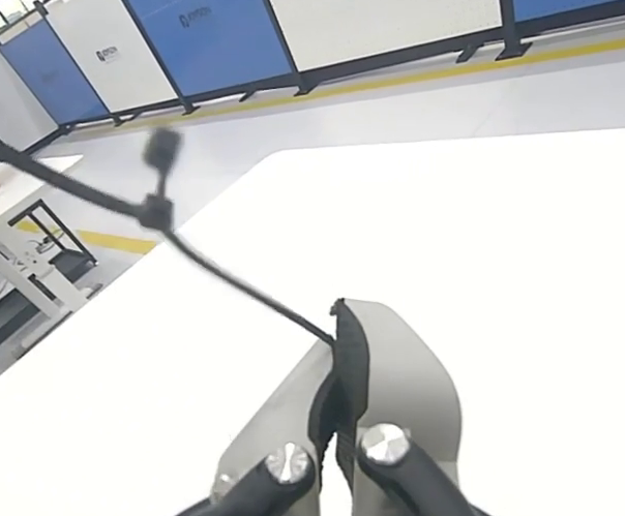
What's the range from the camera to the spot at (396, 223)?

16.8 in

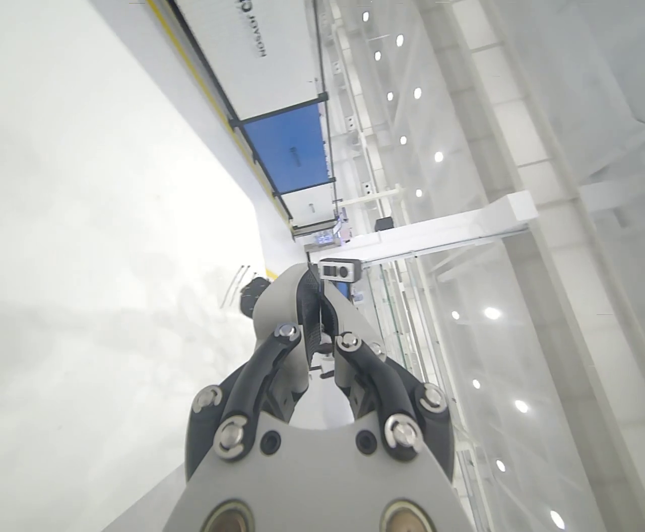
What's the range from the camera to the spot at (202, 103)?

68.4 in

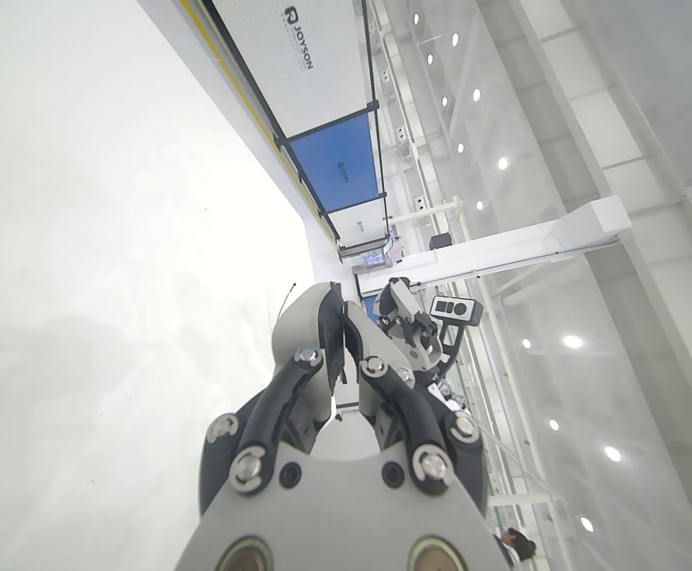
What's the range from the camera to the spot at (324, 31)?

62.6 in

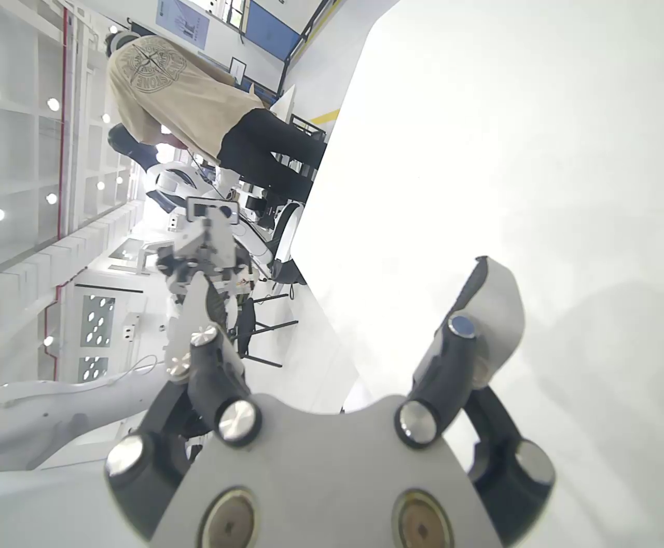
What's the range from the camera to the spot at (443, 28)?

12.5 in

